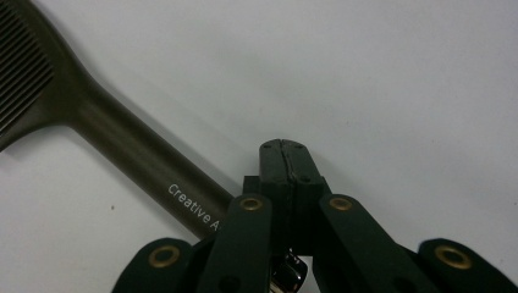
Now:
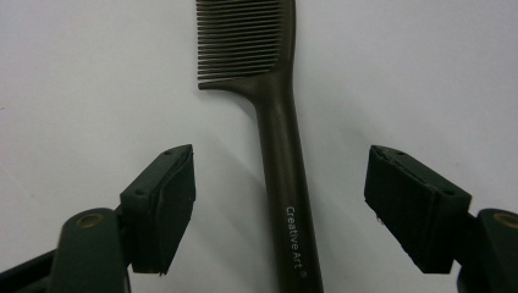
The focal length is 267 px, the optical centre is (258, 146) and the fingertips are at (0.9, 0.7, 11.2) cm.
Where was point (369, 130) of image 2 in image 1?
[232, 107]
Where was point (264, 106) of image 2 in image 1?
[74, 113]
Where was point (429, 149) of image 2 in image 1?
[310, 113]
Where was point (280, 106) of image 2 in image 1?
[90, 102]
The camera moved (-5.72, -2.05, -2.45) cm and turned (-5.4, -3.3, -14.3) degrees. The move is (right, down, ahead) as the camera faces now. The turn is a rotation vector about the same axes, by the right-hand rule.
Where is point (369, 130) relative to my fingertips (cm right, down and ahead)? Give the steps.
In image 1: (232, 107)
Lens distortion: small
Corrected for the turn = (232, 107) rotated by (5.4, 3.3, 14.3) degrees = (261, 78)
Parallax in x = 261 - 369 = -108 px
Pixels from centre = 261 - 258 = 3 px
Depth = (focal length · move right - pixels from centre · move ahead) / parallax = (267 · (-5.72) - 3 · (-2.45)) / (-108) = (-1527.24 - (-7.35)) / (-108) = -1519.89 / (-108) = 14.1 cm
Right of the camera = (x - centre x) · depth / focal length = (369 - 258) · 14.1 / 267 = 5.9 cm
Down from the camera = (y - centre y) · depth / focal length = (130 - 146) · 14.1 / 267 = -0.8 cm
From the fingertips = (right, down, depth) - fingertips = (5.9, -0.8, 14.1) - (0.9, 0.7, 11.2) = (5.0, -1.5, 2.9) cm
Would closing now pinch that exact spot? no
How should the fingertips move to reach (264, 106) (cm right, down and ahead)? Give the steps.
In image 1: (74, 113)
Lens distortion: small
Corrected for the turn = (74, 113) rotated by (5.4, 3.3, 14.3) degrees = (108, 47)
Parallax in x = 108 - 264 = -156 px
Pixels from centre = 108 - 258 = -150 px
Depth = (focal length · move right - pixels from centre · move ahead) / parallax = (267 · (-5.72) - (-150) · (-2.45)) / (-156) = (-1527.24 - 367.5) / (-156) = -1894.74 / (-156) = 12.1 cm
Right of the camera = (x - centre x) · depth / focal length = (264 - 258) · 12.1 / 267 = 0.3 cm
Down from the camera = (y - centre y) · depth / focal length = (106 - 146) · 12.1 / 267 = -1.8 cm
From the fingertips = (right, down, depth) - fingertips = (0.3, -1.8, 12.1) - (0.9, 0.7, 11.2) = (-0.6, -2.5, 0.9) cm
Would closing now pinch that exact spot? no
